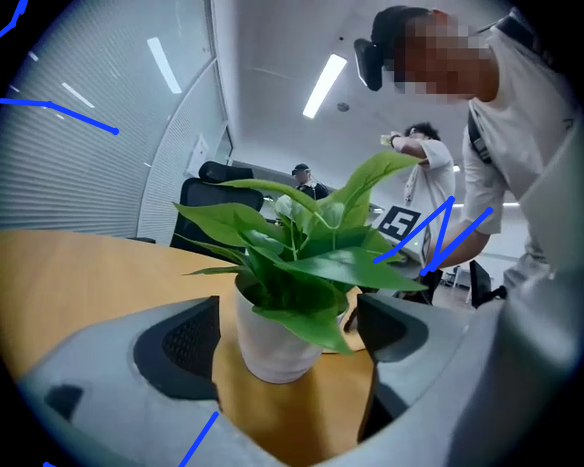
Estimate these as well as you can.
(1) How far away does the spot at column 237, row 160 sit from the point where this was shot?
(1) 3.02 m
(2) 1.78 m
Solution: (1) 3.02 m
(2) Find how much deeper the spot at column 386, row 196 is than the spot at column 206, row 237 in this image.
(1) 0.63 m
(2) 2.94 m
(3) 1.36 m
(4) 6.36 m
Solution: (2) 2.94 m
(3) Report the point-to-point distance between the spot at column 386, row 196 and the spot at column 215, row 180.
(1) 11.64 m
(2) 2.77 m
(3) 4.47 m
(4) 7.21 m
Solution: (3) 4.47 m
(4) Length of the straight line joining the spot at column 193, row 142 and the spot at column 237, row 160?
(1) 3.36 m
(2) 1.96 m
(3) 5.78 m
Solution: (2) 1.96 m
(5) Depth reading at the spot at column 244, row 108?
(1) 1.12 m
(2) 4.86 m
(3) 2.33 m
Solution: (3) 2.33 m
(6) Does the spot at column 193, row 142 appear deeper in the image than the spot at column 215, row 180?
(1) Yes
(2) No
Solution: (1) Yes
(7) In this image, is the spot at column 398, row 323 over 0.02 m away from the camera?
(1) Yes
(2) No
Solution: (1) Yes
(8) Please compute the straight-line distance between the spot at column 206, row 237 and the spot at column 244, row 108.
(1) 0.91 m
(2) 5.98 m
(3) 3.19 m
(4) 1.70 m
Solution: (3) 3.19 m
